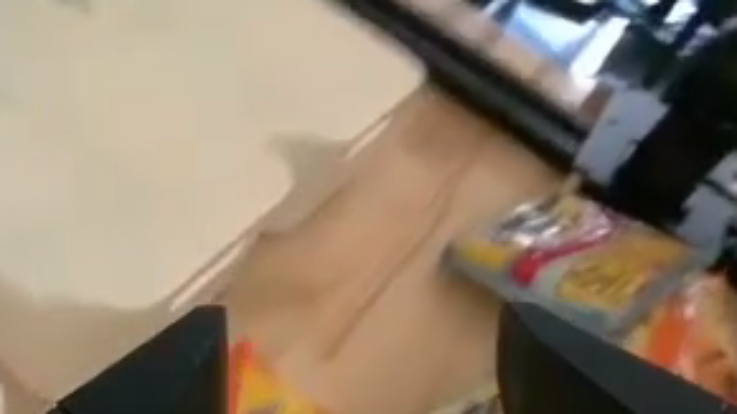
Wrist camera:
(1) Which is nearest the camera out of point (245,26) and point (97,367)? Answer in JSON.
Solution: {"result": "point (97,367)"}
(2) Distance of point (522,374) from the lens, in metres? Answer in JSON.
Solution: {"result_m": 0.098}
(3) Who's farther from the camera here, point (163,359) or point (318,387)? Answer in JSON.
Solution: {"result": "point (318,387)"}
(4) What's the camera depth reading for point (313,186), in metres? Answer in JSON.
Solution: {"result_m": 0.456}
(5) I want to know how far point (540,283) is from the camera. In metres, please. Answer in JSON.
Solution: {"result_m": 0.495}
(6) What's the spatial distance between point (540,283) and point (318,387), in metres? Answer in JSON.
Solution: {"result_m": 0.155}
